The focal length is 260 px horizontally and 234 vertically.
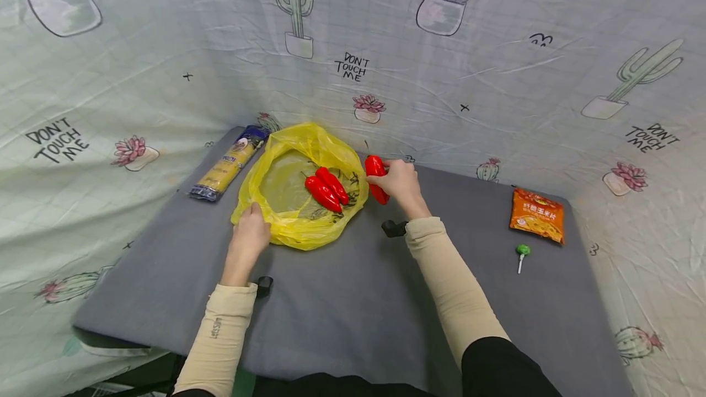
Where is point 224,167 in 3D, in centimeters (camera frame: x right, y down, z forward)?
(-32.4, -9.0, 63.9)

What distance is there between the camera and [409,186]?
0.47 meters

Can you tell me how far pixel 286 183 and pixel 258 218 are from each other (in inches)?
8.01

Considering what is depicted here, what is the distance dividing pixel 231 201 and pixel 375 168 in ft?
1.14

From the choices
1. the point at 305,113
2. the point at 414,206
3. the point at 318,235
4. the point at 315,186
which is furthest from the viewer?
the point at 305,113

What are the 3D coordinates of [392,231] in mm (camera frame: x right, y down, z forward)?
(69, 64, 487)

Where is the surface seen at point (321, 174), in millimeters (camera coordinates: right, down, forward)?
(-86, -73, 651)

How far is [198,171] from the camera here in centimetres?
68.0

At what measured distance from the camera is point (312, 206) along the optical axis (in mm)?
632

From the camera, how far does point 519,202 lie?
689 millimetres

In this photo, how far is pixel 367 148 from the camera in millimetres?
739

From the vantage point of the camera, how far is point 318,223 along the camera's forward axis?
59.0cm

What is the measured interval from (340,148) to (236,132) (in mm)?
363

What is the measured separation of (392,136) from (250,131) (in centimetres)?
38.6

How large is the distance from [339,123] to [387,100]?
0.491 feet

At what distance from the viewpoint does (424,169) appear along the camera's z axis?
2.551ft

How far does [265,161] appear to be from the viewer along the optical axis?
65.4 cm

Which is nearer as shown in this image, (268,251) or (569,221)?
(268,251)

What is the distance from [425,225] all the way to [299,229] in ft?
0.88

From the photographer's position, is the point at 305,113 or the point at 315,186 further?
the point at 305,113

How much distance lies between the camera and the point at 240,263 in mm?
410

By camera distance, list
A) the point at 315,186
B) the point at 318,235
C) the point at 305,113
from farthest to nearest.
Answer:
the point at 305,113 > the point at 315,186 > the point at 318,235

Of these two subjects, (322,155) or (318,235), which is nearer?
(318,235)
